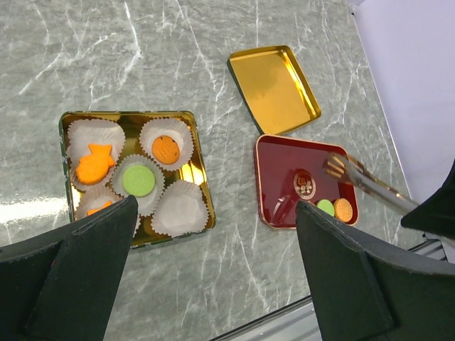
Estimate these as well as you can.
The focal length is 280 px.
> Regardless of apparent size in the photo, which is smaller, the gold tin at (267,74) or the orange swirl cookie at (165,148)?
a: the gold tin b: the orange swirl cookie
b
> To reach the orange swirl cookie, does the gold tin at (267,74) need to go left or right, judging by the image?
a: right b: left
b
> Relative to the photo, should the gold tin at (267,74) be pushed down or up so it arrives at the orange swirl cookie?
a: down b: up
a
